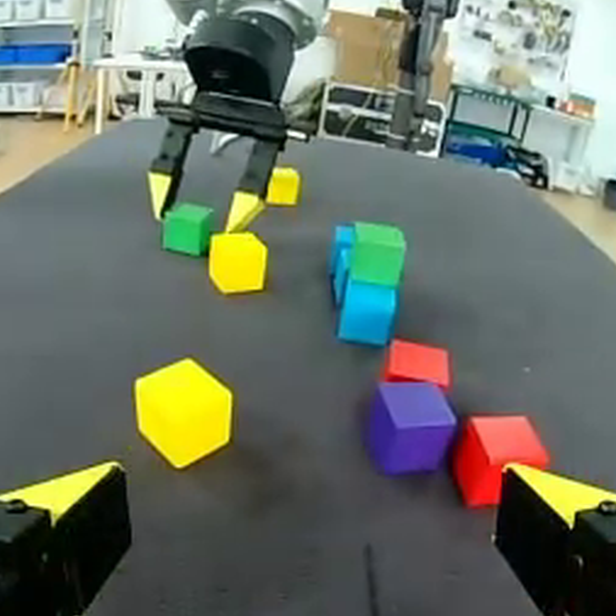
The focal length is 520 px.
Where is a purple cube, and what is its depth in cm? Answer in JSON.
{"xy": [410, 432], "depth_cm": 21.0}
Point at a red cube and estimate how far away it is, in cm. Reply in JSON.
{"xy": [493, 441], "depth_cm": 20.7}
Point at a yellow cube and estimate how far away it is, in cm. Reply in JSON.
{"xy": [183, 405], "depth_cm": 19.7}
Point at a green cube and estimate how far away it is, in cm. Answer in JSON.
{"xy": [188, 222], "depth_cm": 37.1}
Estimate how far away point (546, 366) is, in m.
0.326
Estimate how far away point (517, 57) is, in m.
4.292
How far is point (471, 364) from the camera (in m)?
0.314
